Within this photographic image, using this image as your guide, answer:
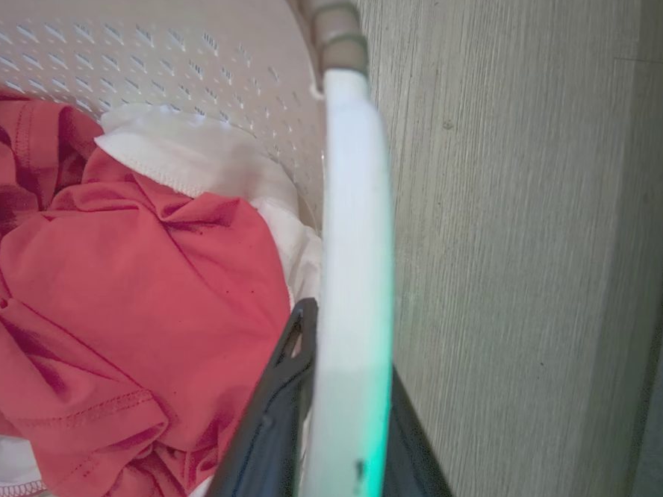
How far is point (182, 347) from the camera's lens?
0.600 feet

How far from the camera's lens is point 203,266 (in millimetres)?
190

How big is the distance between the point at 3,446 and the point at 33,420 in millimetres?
62

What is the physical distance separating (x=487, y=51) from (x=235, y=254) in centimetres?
19.7

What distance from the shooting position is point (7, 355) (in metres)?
0.166

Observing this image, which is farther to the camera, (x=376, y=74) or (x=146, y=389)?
(x=376, y=74)

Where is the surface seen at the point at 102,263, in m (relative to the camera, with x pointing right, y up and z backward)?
(-0.113, -0.007, -0.179)

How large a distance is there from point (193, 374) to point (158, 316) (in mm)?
34

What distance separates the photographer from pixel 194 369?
0.182 metres

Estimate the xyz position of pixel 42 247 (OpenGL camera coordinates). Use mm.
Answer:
(-141, 1, -175)

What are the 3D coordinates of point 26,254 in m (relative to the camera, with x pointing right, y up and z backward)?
(-0.150, -0.003, -0.176)

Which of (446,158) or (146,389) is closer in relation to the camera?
(146,389)

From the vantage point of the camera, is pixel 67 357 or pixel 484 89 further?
pixel 484 89

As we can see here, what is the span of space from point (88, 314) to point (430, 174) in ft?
0.680

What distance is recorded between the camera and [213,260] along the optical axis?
0.188 meters

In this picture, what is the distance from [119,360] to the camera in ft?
0.604

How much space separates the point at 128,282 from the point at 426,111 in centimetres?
19.8

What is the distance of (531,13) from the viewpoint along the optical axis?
0.226 metres

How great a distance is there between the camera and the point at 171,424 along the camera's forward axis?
0.600 feet

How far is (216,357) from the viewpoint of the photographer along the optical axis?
0.593 ft

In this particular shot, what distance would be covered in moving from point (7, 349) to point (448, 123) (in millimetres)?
267
